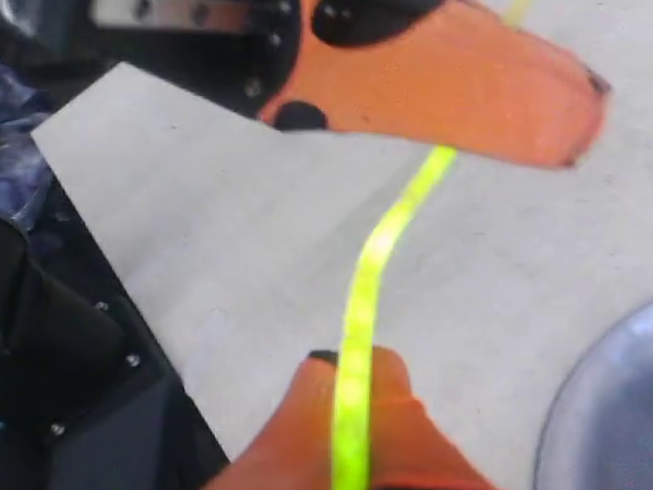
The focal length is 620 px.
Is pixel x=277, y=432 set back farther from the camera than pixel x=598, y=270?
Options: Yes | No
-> No
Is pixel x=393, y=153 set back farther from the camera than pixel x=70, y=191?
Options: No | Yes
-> No
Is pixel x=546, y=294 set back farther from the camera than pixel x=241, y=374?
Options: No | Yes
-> No
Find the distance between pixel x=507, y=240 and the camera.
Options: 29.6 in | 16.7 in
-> 16.7 in
